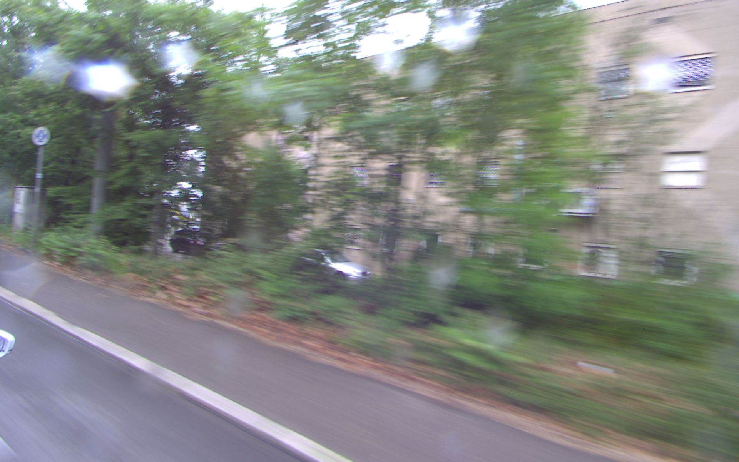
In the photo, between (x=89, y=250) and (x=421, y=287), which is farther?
(x=89, y=250)

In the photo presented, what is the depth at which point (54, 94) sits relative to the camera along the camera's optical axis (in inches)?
376

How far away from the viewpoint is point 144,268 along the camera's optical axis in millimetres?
7213

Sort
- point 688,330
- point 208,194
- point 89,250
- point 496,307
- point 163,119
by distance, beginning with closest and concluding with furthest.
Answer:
point 688,330, point 496,307, point 89,250, point 163,119, point 208,194

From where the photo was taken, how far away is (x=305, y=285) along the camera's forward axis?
6.28 metres

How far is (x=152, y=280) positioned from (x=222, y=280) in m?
1.59

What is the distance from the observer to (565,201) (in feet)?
15.7

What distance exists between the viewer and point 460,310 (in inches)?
198

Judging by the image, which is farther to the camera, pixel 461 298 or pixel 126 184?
pixel 126 184

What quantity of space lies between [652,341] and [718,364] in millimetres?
673

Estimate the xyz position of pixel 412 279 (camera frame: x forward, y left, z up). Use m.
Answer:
(5.21, -0.57, -0.50)

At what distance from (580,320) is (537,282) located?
77 cm

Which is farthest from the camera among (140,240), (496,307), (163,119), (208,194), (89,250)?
(140,240)

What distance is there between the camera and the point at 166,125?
8.95 m

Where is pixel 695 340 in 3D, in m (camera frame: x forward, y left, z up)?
(4.02, -3.43, -1.01)

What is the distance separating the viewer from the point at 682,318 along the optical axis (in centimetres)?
415

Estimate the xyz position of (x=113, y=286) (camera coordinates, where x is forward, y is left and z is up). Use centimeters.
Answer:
(692, 470, -78)

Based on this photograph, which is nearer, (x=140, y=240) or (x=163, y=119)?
(x=163, y=119)

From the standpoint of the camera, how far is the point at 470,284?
181 inches

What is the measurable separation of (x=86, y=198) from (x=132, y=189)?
2.58 m

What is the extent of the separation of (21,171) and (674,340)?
57.6ft

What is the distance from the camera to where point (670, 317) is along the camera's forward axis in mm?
4433

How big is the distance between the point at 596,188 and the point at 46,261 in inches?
440
